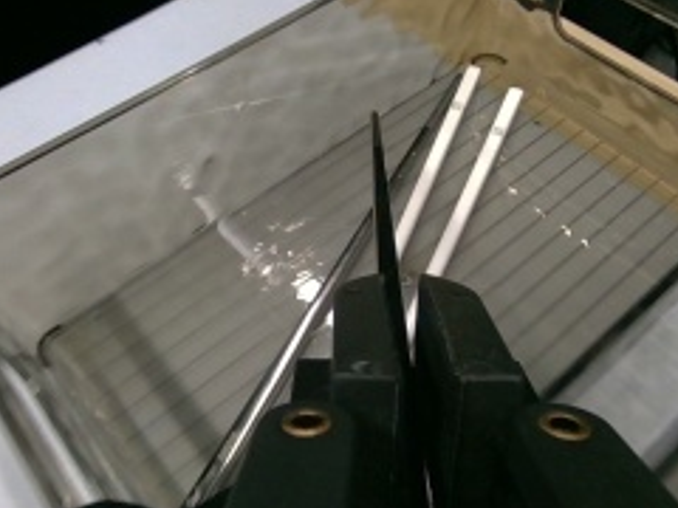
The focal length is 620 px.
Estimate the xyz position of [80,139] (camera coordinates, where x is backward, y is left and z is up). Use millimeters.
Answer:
(-196, 82, 36)

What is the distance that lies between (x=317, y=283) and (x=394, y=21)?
0.116m

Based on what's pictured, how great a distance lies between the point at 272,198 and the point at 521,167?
0.110m

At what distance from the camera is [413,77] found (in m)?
0.295

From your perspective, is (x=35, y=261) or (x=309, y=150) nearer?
(x=35, y=261)

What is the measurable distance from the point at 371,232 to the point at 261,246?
4.6 centimetres

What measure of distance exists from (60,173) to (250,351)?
0.294 feet

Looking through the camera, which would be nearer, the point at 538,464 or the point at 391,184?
the point at 538,464

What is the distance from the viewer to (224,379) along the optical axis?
8.80 inches

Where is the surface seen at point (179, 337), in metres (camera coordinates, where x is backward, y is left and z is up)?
(-0.235, 0.061, -0.032)

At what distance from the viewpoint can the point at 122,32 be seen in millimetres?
346

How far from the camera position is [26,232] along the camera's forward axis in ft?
0.670

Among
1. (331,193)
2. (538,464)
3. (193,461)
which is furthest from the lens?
(331,193)

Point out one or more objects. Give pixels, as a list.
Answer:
- thin dark stick (379, 193)

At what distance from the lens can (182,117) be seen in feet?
0.716

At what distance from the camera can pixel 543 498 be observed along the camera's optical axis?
0.059m

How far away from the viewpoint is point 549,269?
0.242 metres

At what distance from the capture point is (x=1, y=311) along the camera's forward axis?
21.0 cm
